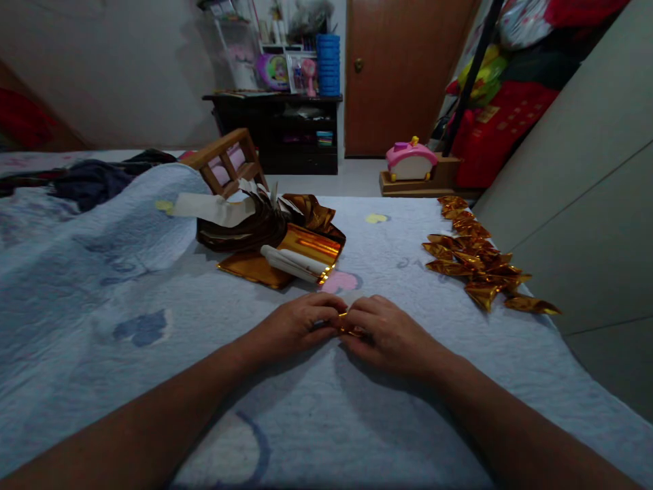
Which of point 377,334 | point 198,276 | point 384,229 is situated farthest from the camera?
point 384,229

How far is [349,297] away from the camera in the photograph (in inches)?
13.29

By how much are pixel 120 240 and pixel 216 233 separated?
0.187 m

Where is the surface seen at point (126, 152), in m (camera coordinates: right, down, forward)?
(-0.870, -0.541, 0.987)

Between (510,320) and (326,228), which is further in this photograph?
(326,228)

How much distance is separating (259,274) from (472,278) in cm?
36.5

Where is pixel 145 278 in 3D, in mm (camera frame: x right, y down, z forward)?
(-335, 83, 425)

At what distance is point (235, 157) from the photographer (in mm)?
953

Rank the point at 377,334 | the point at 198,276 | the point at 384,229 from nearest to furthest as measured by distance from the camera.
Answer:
the point at 377,334, the point at 198,276, the point at 384,229

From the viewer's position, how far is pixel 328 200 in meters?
0.623

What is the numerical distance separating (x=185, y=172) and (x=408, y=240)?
610mm

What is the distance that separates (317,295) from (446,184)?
44.80 inches

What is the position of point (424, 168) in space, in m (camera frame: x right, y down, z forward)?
(0.487, -0.507, 1.002)

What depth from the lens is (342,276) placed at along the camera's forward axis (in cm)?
37.3

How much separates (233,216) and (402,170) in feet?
2.977

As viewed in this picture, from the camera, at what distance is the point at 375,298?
0.932ft

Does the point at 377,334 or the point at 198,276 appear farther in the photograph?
the point at 198,276

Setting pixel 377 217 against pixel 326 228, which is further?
pixel 377 217

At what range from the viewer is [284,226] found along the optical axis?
411mm

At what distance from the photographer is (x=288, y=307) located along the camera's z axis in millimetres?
265

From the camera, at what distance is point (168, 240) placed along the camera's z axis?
1.682 feet

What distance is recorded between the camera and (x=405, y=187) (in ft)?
3.570

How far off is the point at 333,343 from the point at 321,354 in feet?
0.072
